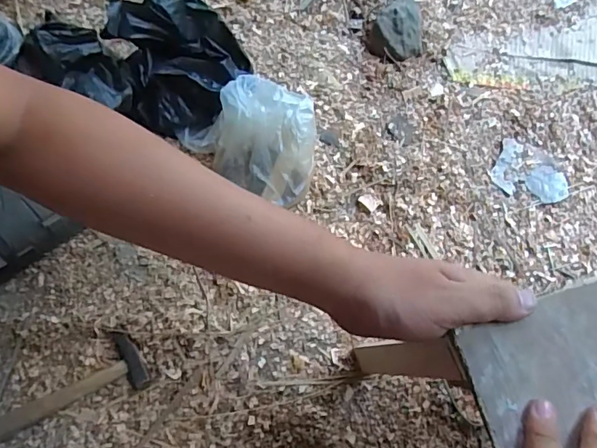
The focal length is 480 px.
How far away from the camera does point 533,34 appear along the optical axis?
71.2 cm

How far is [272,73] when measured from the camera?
2.244 ft

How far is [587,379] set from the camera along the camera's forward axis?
0.296m

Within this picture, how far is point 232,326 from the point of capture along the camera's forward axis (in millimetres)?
544

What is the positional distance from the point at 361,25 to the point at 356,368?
0.497m

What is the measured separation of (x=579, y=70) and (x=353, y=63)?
1.096 ft

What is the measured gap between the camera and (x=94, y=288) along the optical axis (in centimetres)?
56.2

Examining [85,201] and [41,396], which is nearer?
[85,201]

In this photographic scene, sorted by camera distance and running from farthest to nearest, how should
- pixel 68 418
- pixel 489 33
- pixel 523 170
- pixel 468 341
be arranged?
1. pixel 489 33
2. pixel 523 170
3. pixel 68 418
4. pixel 468 341

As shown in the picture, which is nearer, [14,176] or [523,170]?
[14,176]

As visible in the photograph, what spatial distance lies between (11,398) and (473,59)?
737 millimetres

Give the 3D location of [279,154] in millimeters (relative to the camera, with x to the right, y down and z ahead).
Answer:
(-21, -80, 550)

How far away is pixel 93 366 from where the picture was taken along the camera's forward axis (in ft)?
1.722

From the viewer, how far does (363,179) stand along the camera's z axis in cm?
60.1

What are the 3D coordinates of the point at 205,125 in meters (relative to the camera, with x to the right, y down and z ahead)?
(-0.117, -0.125, 0.607)

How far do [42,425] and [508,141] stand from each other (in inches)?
26.26

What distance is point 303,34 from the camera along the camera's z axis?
709 millimetres

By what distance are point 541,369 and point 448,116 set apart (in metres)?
0.445

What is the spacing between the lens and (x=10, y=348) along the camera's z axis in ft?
1.792

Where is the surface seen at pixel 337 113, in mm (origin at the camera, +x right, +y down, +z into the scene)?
(55, -154, 656)

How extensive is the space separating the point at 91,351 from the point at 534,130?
0.636 m

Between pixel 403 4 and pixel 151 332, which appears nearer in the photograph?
pixel 151 332

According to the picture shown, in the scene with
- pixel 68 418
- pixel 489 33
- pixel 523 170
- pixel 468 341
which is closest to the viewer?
pixel 468 341
